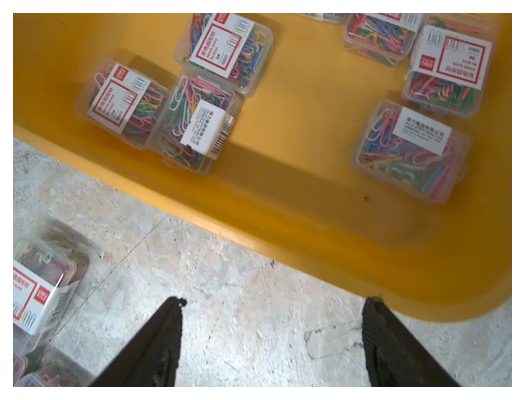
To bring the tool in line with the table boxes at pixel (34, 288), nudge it left.
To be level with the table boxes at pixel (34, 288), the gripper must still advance 8.0 centimeters.
